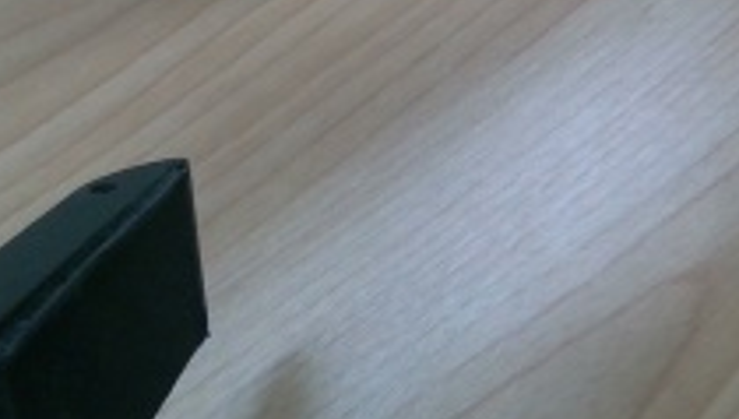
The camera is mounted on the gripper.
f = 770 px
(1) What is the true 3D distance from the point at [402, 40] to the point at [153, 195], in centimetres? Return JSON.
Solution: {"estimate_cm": 8}
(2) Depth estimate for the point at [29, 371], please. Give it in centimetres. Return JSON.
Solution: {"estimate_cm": 7}
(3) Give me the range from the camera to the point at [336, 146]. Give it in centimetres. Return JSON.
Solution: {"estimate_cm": 14}
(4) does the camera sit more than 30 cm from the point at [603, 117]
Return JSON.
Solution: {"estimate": false}
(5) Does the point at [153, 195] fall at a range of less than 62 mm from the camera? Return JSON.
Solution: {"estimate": false}
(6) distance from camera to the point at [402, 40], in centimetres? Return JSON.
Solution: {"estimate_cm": 15}
